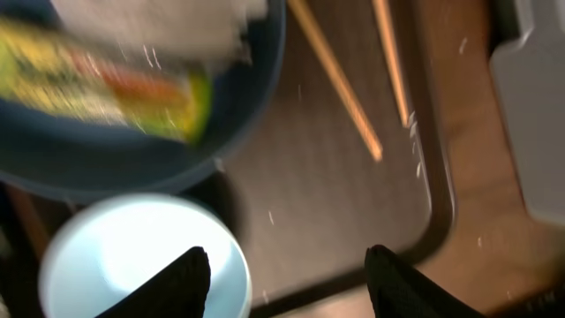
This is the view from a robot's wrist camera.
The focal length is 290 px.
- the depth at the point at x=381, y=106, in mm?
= 223
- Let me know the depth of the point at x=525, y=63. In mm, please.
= 209
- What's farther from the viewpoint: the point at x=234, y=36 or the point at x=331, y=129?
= point at x=331, y=129
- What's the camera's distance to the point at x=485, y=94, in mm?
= 235
